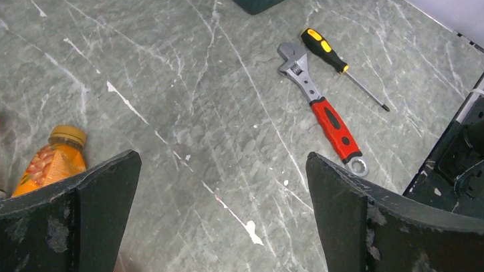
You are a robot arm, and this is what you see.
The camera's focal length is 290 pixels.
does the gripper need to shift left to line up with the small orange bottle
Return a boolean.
true
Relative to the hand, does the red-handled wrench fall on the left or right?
right
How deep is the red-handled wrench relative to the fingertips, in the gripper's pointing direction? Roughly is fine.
33 cm.
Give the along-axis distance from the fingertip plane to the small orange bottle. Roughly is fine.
About 9 cm.
